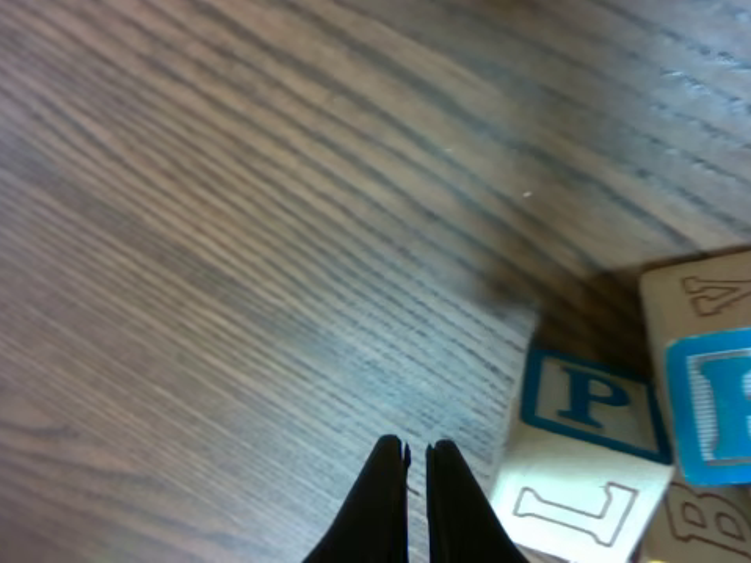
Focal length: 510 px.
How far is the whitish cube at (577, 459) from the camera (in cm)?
9.3
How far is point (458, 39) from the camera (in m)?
0.100
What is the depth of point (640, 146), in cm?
10.0
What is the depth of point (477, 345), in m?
0.125
